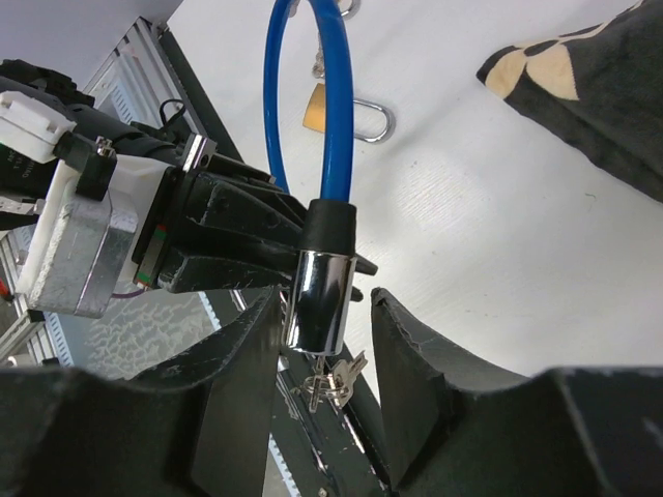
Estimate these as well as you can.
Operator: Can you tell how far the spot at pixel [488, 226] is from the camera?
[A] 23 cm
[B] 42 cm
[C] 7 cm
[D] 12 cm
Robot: [B]
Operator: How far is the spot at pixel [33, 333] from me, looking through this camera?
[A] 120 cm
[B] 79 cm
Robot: [B]
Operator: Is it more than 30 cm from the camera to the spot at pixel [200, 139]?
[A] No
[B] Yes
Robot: [A]
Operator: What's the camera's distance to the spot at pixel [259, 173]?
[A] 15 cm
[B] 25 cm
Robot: [B]
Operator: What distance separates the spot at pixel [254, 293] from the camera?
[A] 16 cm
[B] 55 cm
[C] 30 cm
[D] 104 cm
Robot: [B]
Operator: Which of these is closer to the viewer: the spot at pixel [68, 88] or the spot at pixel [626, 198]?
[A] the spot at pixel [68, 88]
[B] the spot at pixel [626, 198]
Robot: [A]
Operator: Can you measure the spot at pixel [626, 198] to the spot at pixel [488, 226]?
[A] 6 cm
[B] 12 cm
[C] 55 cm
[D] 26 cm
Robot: [B]
